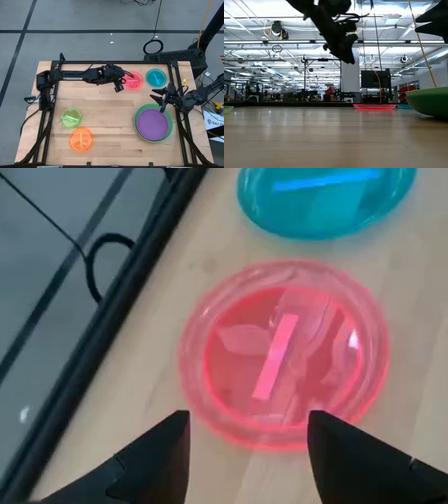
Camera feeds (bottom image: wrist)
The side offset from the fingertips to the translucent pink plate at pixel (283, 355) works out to 0.039 m to the right.
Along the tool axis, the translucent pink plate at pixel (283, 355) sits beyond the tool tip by 0.169 m.
